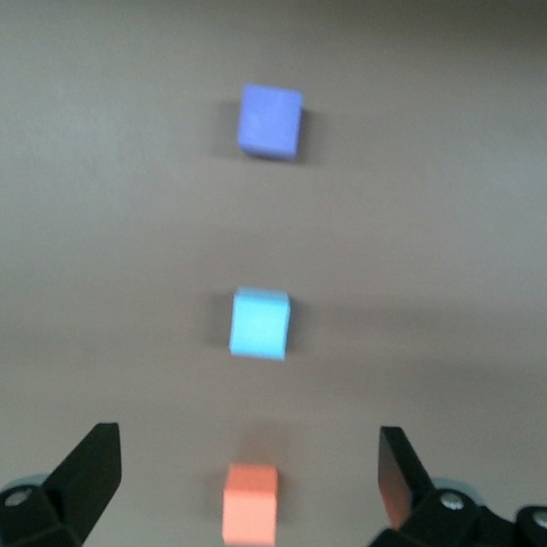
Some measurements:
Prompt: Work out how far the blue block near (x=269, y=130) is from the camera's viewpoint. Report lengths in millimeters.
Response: 453 mm.

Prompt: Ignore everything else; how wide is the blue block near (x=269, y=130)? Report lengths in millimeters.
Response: 62 mm.

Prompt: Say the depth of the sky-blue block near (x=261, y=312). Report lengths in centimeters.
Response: 48.4 cm.

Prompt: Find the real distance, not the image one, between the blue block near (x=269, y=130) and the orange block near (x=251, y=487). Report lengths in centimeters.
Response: 41.4 cm.

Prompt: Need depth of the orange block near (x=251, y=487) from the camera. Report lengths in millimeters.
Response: 532 mm.

